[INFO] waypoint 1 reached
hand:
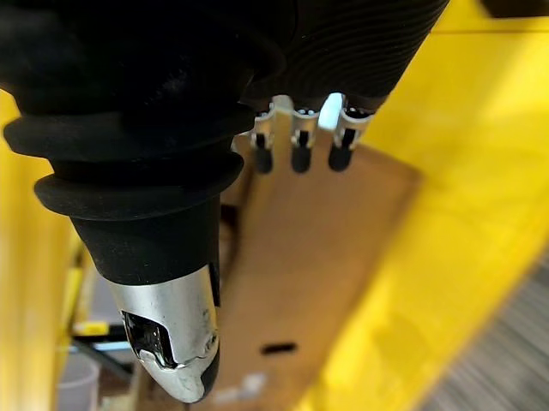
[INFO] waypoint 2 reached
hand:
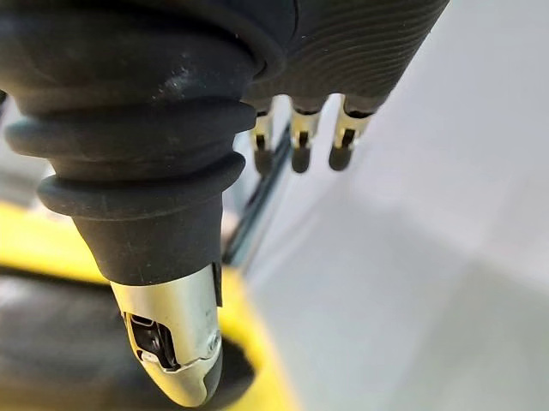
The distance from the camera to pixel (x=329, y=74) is 8cm.
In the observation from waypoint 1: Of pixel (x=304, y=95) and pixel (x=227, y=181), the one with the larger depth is pixel (x=304, y=95).
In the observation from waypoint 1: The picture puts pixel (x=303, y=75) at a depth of 9cm.
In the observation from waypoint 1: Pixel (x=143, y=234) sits 6cm from the camera.
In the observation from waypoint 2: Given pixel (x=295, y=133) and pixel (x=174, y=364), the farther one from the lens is pixel (x=295, y=133).
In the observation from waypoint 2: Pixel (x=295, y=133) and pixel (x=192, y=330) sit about 12cm from each other.
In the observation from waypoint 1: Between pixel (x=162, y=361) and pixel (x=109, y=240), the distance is 4cm.
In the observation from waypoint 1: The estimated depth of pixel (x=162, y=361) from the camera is 8cm.
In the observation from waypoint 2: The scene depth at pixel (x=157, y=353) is 8cm.
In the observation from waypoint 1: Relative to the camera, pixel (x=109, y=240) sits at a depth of 6cm.
